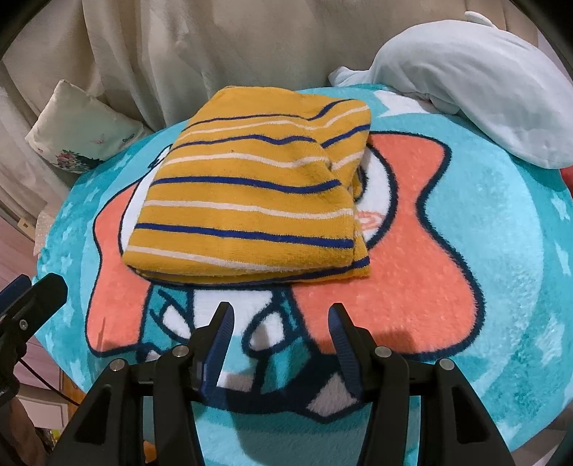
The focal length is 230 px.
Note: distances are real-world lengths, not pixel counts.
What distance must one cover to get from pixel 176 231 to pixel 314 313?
124 mm

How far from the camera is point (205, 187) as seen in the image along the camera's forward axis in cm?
16.9

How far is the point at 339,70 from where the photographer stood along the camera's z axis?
13.44 inches

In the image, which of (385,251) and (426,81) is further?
(426,81)

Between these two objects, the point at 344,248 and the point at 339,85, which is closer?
the point at 344,248

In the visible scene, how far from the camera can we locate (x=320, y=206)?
0.485ft

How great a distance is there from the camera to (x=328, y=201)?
0.481 ft

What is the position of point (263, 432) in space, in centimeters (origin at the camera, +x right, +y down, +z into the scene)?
(-1.6, 14.3, 11.5)

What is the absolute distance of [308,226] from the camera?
14.5 cm

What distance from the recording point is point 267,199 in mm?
162

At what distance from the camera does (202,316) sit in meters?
0.174

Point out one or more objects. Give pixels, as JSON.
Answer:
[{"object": "light blue plush toy", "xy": [487, 90]}]

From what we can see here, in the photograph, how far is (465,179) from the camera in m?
0.178

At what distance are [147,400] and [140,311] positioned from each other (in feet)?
0.307

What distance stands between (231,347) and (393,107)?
0.351m

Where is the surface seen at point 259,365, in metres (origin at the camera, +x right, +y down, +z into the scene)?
(-0.019, 0.097, 0.145)

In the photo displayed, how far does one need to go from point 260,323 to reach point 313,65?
16.59 inches

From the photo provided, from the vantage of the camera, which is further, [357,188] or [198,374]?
[357,188]
